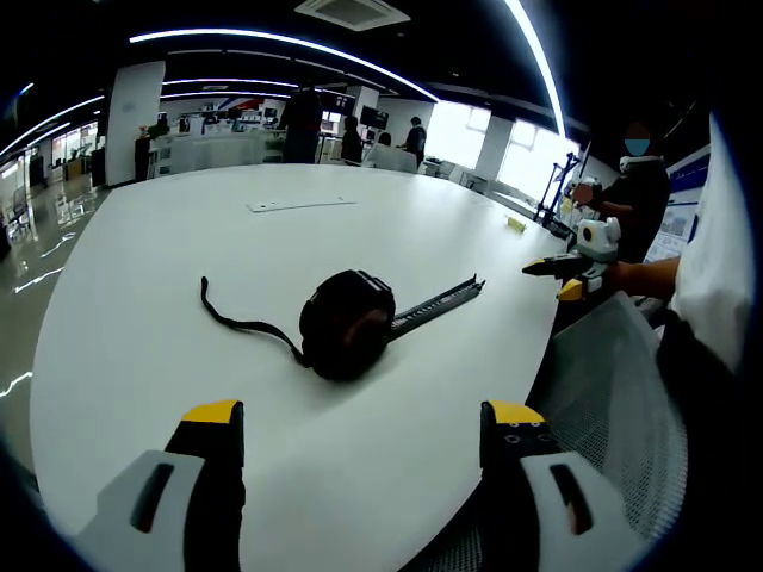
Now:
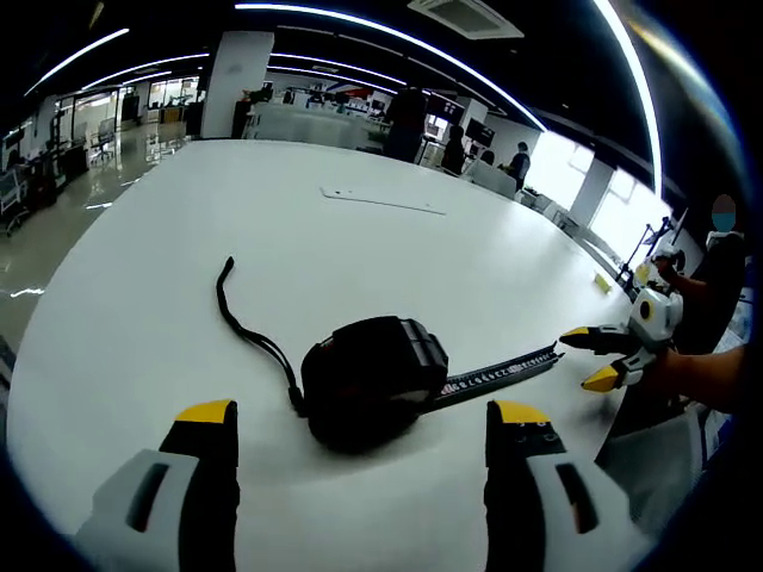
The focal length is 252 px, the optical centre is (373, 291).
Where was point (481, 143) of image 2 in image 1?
[376, 127]
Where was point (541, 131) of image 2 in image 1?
[435, 102]
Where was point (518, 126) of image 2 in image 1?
[410, 103]
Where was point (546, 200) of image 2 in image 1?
[450, 165]
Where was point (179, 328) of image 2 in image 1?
[186, 341]
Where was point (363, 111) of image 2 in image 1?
[256, 122]
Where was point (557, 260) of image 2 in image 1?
[471, 215]
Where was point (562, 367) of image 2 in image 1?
[487, 292]
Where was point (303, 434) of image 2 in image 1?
[310, 379]
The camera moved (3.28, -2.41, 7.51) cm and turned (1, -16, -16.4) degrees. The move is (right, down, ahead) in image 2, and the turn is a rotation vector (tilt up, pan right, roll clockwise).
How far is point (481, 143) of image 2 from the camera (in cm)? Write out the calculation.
Same point in image 1: (376, 127)
Lens distortion: too large to triangulate
Depth: about 344.2 cm
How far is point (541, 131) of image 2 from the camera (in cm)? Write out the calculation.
Same point in image 1: (435, 102)
Lens distortion: too large to triangulate
Depth: about 421.4 cm
